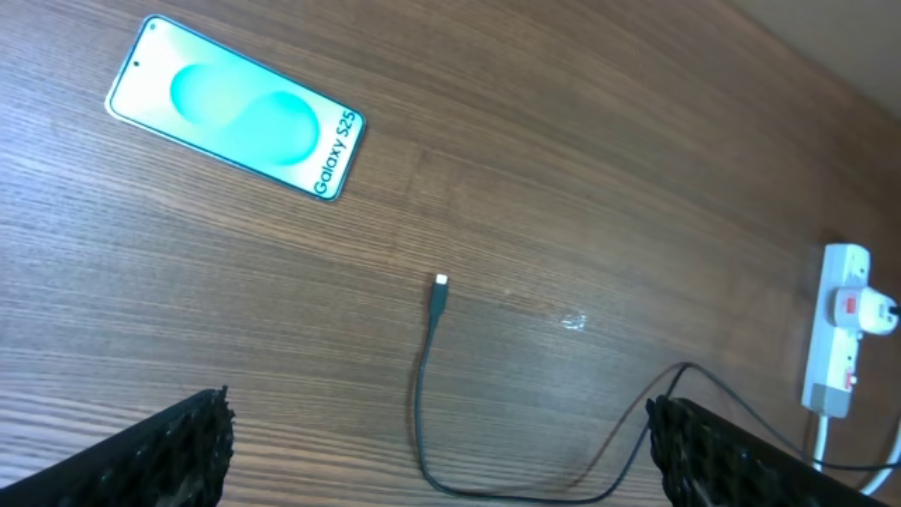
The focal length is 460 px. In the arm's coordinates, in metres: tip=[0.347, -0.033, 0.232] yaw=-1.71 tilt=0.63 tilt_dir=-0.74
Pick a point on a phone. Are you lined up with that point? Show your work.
Phone: at (192, 90)
Where the gripper would land if lowered vertically: (317, 316)
Offset right in the image: about -0.083 m
Offset up in the image: about 0.148 m
Image right, in the arm's axes = (cos(yaw), sin(yaw)) = (cos(-1.71), sin(-1.71)) = (-0.139, -0.990)
Image up, in the arm's axes = (-sin(yaw), cos(yaw)) = (0.990, -0.139)
Move = offset right * image right + offset up * image up = -0.083 * (-0.139, -0.990) + 0.148 * (0.990, -0.139) = (0.158, 0.062) m
New position = tip + move = (0.347, -0.033) + (0.158, 0.062) = (0.505, 0.029) m
Distance to move = sqrt(0.158^2 + 0.062^2) = 0.170 m
Lined up (within 0.02 m)? 0.170 >= 0.02, so no
